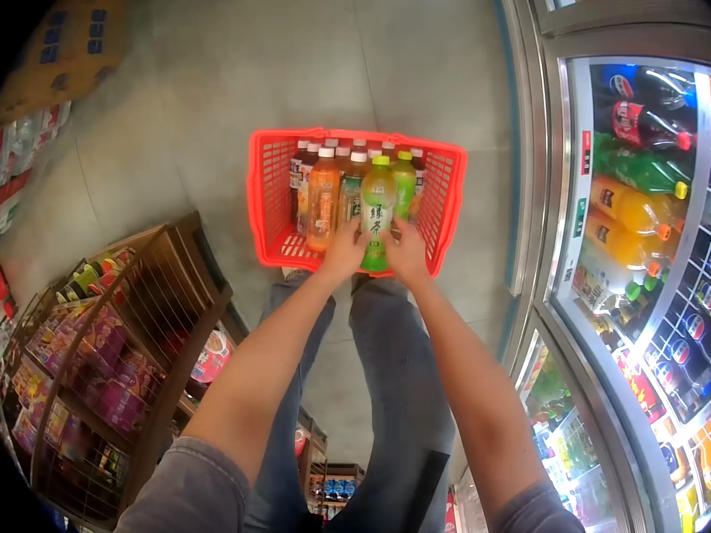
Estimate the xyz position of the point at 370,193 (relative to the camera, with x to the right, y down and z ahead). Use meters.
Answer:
(0.025, -0.129, 0.471)

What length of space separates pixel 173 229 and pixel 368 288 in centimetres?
57.3

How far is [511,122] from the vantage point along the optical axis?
1.805 feet

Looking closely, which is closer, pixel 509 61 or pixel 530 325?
pixel 509 61

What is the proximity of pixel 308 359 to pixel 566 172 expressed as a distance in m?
0.673

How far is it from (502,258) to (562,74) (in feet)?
1.939

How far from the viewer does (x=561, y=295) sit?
587mm

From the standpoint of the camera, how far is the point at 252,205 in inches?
20.21

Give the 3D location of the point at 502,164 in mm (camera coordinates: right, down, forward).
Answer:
(390, -276, 624)

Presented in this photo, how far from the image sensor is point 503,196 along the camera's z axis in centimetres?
67.2

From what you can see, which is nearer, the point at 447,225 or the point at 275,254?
the point at 447,225

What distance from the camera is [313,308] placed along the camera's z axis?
36.5 centimetres

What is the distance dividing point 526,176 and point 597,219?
0.210 metres

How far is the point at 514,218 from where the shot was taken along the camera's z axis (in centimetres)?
65.5

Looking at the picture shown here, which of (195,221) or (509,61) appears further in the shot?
(195,221)

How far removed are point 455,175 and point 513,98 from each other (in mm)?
316

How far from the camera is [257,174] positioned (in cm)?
48.6

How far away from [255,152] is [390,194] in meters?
0.266

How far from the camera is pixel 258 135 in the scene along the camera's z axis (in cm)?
44.8

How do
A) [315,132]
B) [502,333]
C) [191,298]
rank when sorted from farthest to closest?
[502,333], [191,298], [315,132]

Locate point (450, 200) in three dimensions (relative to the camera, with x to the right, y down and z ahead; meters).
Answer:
(0.177, -0.125, 0.484)

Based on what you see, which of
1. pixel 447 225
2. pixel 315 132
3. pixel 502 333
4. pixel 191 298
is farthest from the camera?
pixel 502 333

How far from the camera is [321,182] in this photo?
51.2 centimetres
